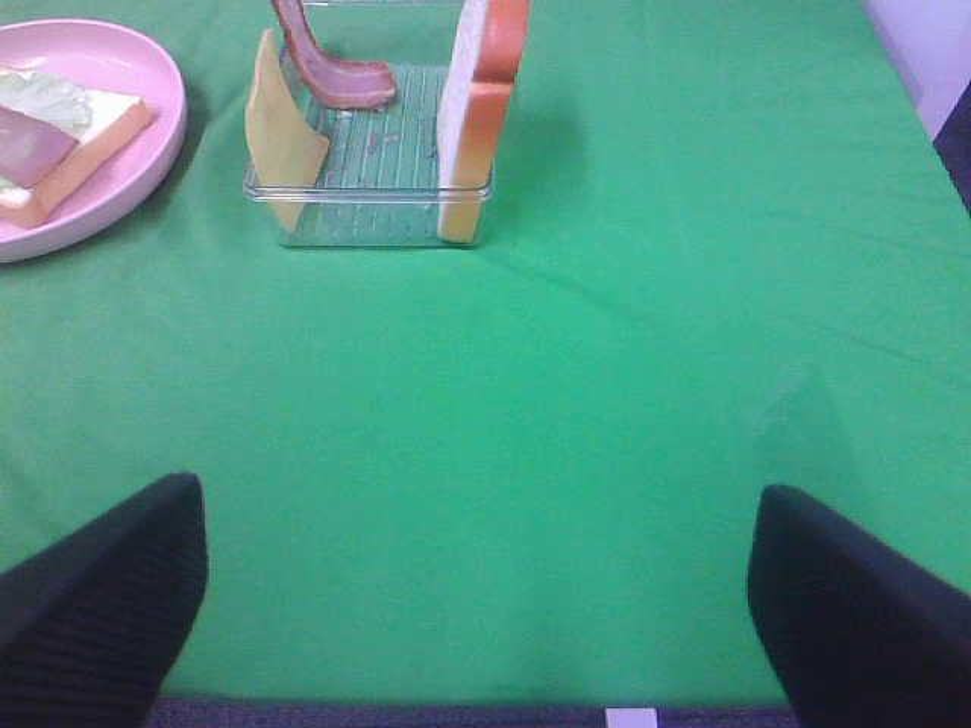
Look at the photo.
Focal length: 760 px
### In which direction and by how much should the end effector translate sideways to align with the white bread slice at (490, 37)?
right 0.8 centimetres

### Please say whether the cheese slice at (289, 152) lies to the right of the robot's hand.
no

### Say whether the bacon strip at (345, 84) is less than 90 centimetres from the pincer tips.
yes

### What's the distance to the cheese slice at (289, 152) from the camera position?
~44.0 centimetres

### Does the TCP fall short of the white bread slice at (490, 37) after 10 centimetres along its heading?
yes

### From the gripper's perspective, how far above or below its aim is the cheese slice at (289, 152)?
up 1.5 centimetres

